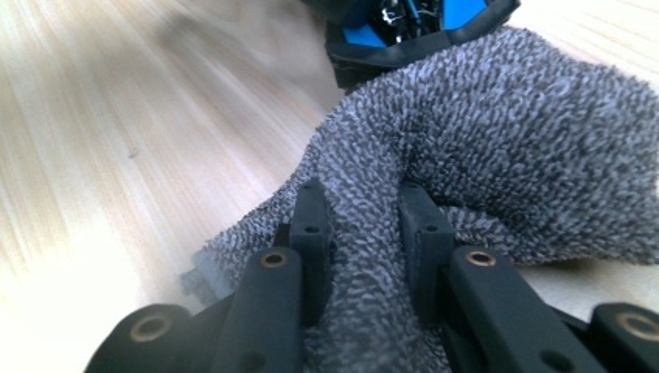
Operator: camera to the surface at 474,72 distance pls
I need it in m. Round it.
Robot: 0.09m or so.
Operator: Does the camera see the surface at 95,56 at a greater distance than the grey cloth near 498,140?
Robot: yes
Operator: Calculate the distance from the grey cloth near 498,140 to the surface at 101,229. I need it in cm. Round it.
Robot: Looks like 16cm.
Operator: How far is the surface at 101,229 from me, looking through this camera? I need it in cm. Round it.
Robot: 15cm, roughly.
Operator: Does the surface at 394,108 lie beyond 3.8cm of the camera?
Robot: yes
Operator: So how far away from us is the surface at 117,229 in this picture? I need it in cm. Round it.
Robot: Approximately 15cm.
